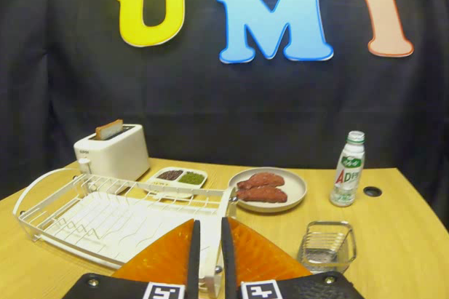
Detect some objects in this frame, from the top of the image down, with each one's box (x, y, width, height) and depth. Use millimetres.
bread slice: [95, 119, 29, 21]; 619 mm
white toaster: [73, 124, 77, 56]; 615 mm
white plastic bottle: [330, 131, 35, 76]; 436 mm
white round plate: [229, 167, 78, 45]; 569 mm
white dish rack: [12, 170, 225, 128]; 448 mm
reddish brown sausage: [237, 172, 48, 18]; 605 mm
reddish brown sausage: [237, 186, 50, 17]; 530 mm
metal wire basket: [297, 221, 60, 53]; 320 mm

